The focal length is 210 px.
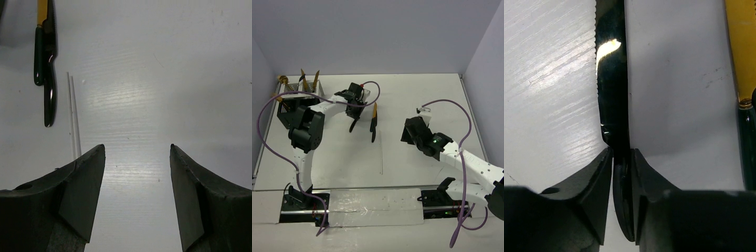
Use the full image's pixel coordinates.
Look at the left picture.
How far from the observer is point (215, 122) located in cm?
23.9

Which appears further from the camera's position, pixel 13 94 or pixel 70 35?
pixel 13 94

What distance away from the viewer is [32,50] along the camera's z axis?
313mm

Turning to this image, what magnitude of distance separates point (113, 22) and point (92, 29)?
0.030 meters

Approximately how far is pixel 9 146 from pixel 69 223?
0.298 metres

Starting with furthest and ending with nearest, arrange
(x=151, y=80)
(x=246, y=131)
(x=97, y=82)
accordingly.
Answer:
(x=97, y=82) → (x=151, y=80) → (x=246, y=131)

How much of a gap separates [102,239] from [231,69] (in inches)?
11.17

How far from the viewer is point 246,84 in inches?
8.91

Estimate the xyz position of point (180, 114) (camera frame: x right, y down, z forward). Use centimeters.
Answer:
(6.8, -1.4, 25.2)

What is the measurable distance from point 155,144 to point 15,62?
0.246 meters

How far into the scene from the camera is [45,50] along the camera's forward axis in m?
0.301

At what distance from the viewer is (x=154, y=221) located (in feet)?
0.885

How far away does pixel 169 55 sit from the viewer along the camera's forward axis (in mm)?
253

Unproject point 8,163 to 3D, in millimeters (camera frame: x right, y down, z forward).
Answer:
(-183, 58, 338)

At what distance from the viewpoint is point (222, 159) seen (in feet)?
0.784

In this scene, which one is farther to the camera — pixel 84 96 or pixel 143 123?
pixel 84 96

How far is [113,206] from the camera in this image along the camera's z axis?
28.7 cm
